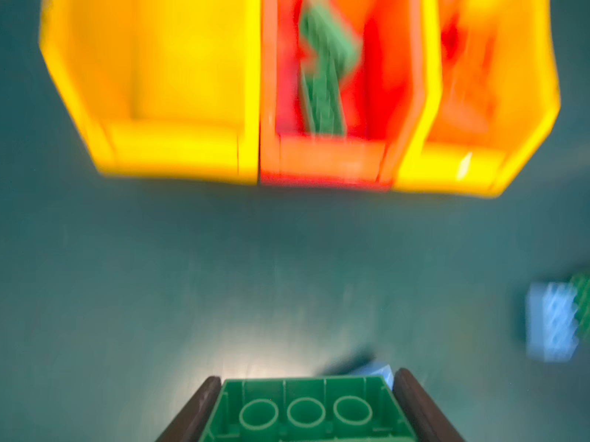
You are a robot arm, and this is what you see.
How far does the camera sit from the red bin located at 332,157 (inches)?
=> 8.0 inches
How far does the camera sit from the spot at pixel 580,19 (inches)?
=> 12.6 inches
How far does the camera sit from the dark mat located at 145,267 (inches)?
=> 8.4 inches
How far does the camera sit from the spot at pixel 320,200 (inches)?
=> 9.6 inches
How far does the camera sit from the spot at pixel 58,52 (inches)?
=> 5.8 inches
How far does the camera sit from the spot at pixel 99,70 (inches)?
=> 6.9 inches
